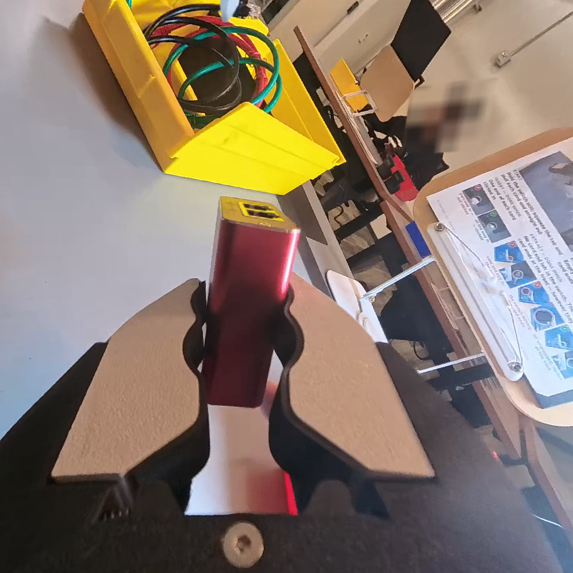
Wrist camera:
If I'm looking through this camera, how far away is the red switch seen at (250, 293) in centimeters? -> 10.2 cm
Does the spot at pixel (148, 399) appear deeper in the image than the white base plate seen at (356, 293)? Answer yes or no. -> no
Does the bin seen at (232, 152) fall at a range of less than 20 cm from the camera? Answer yes or no. -> no
